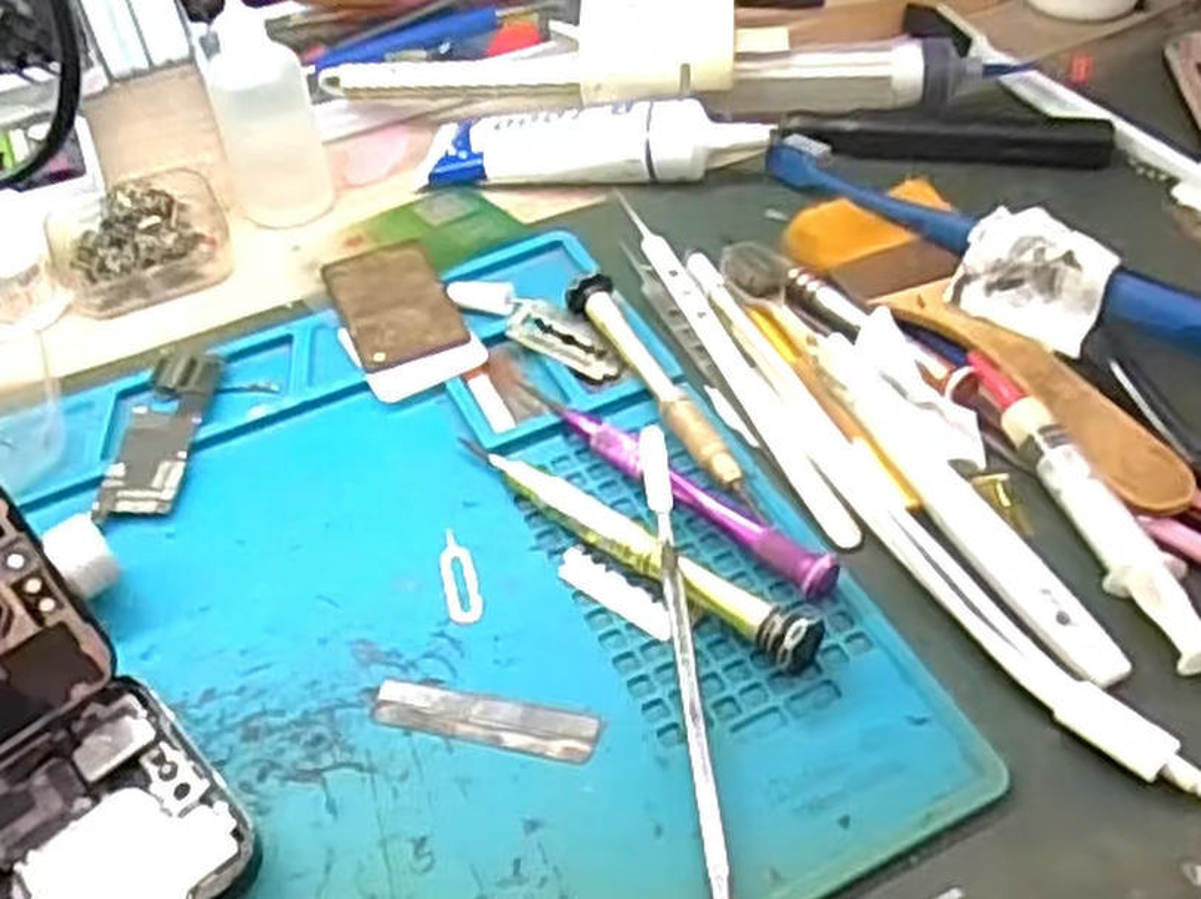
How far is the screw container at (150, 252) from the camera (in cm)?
43.8
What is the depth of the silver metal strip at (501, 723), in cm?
29.3
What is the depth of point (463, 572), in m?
0.324
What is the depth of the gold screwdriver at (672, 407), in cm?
36.0
